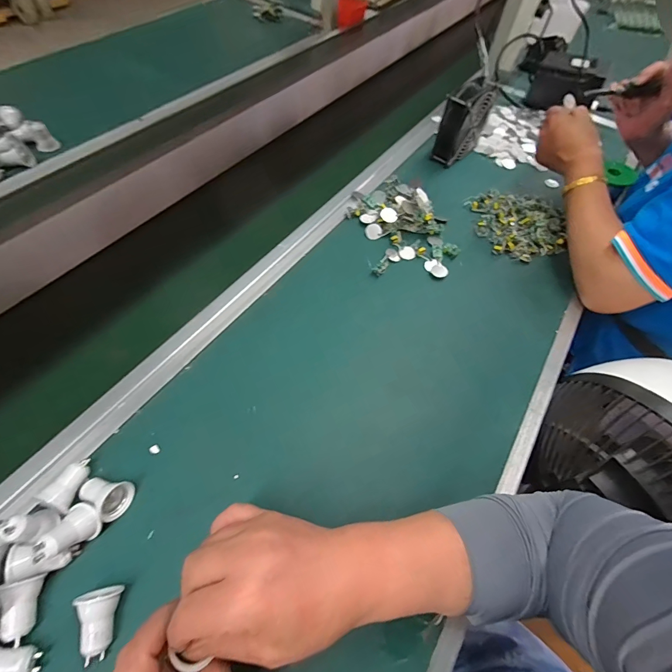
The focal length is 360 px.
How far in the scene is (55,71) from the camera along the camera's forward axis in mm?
844

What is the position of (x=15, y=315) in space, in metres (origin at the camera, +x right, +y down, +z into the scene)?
(-0.369, -0.024, 0.410)

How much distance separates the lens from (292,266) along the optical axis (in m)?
0.53

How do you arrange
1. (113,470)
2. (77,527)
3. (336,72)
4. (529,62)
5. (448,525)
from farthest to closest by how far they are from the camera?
(529,62) → (336,72) → (113,470) → (77,527) → (448,525)

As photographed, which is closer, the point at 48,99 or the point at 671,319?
the point at 671,319

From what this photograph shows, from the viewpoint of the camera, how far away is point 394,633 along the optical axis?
0.31 m

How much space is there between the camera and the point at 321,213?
0.60 m

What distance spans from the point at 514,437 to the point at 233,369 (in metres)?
0.34

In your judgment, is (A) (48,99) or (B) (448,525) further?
(A) (48,99)

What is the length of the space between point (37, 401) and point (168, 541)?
23.6cm

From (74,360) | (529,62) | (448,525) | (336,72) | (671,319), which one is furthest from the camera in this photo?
(529,62)

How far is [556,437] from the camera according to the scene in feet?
1.30

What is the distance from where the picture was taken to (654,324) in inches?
21.40

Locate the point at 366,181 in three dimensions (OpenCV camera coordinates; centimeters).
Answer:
(5.5, -28.1, 64.9)

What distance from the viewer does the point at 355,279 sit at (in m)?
0.52

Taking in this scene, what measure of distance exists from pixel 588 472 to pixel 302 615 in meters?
0.31

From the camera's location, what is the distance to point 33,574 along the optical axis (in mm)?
297

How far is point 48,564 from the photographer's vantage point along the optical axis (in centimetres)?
30.4

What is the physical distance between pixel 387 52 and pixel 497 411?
0.87 m

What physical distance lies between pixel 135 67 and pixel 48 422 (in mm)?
981

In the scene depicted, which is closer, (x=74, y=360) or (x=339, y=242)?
(x=74, y=360)

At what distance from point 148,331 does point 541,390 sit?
0.51 metres

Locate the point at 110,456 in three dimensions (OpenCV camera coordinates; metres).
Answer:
(-0.232, 0.124, 0.366)
